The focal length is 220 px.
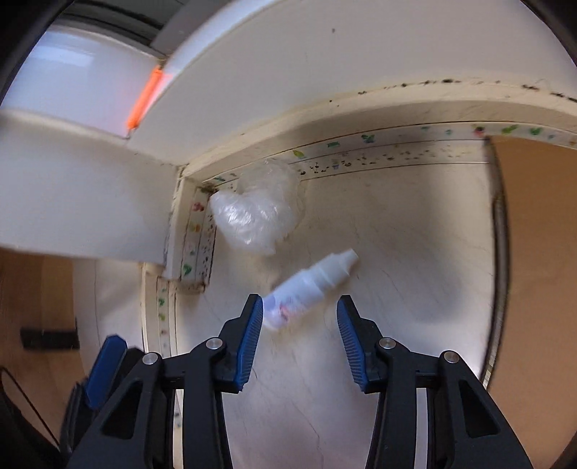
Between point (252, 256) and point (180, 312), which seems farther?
point (180, 312)

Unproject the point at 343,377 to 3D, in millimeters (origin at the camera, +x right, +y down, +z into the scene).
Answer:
(36, 94, 144)

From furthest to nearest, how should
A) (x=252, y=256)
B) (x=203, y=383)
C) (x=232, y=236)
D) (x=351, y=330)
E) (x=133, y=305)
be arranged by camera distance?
(x=133, y=305) → (x=252, y=256) → (x=232, y=236) → (x=351, y=330) → (x=203, y=383)

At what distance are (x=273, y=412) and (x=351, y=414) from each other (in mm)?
82

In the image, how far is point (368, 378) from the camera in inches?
2.50

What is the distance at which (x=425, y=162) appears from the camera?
124mm

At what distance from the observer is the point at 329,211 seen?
6.41 inches

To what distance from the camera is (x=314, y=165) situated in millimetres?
161

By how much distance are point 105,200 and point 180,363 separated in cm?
18.3

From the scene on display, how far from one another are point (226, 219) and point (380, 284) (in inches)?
4.43

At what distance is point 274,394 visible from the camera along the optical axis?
176 millimetres

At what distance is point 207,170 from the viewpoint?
189 millimetres

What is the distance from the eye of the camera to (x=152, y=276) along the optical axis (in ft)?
0.882

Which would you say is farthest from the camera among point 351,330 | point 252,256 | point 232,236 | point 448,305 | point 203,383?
point 252,256

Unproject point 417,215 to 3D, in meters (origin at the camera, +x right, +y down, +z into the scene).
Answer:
(0.078, -0.022, 0.128)

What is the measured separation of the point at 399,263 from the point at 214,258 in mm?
182

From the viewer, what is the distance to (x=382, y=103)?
0.310 ft

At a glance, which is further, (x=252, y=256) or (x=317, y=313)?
(x=252, y=256)

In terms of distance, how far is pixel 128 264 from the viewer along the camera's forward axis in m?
0.247

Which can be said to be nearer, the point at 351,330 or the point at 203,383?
the point at 203,383

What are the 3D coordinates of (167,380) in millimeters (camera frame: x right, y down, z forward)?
(-46, 47, 62)

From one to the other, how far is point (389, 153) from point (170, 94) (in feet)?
0.506

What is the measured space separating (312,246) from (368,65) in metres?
0.129
